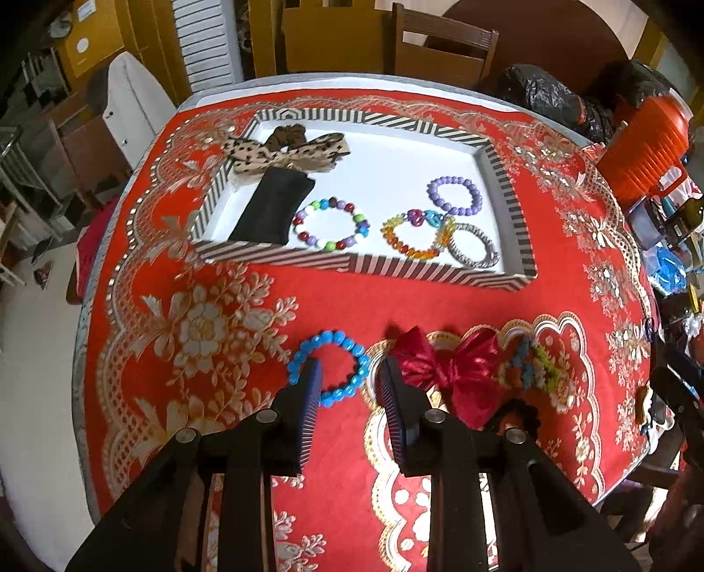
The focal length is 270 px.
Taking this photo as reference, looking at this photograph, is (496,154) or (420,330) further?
(496,154)

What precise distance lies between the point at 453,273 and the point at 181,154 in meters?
0.401

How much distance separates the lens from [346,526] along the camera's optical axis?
158 mm

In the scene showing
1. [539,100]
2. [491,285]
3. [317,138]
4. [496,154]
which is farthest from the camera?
[539,100]

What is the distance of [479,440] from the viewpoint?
7.0 centimetres

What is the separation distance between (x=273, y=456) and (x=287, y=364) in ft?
0.479

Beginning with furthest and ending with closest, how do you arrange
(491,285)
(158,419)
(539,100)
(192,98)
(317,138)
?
1. (539,100)
2. (192,98)
3. (317,138)
4. (491,285)
5. (158,419)

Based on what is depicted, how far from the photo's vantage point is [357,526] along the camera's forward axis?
15.9 cm

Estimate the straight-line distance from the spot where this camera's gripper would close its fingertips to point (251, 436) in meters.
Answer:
0.070

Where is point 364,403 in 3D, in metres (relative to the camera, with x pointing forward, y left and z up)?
(0.201, -0.009, -0.085)

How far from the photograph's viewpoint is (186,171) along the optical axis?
0.288 metres

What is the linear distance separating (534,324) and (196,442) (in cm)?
29.7

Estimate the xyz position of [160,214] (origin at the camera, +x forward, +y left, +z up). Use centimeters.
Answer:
(25.9, 23.5, 10.0)

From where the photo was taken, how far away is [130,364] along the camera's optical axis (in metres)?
0.190

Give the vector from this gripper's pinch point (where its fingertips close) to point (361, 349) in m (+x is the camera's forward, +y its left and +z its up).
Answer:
(0.081, -0.008, -0.008)

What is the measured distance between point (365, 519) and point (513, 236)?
0.313 meters

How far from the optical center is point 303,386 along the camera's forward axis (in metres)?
0.099

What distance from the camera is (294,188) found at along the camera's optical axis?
0.252 m

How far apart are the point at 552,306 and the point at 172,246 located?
16.88 inches

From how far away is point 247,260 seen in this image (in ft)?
0.763

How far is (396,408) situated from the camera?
0.087 metres

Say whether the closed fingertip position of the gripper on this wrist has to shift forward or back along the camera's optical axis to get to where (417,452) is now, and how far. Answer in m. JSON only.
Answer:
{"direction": "back", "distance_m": 0.062}

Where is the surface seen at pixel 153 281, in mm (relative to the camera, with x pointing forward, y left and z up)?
(225, 206, 14)

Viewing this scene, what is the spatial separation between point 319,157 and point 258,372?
0.236m

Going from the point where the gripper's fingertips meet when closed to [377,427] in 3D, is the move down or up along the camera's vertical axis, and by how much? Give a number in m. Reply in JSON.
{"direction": "down", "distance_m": 0.069}

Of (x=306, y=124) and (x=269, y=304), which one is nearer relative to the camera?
(x=269, y=304)

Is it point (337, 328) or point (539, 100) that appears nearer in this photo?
point (337, 328)
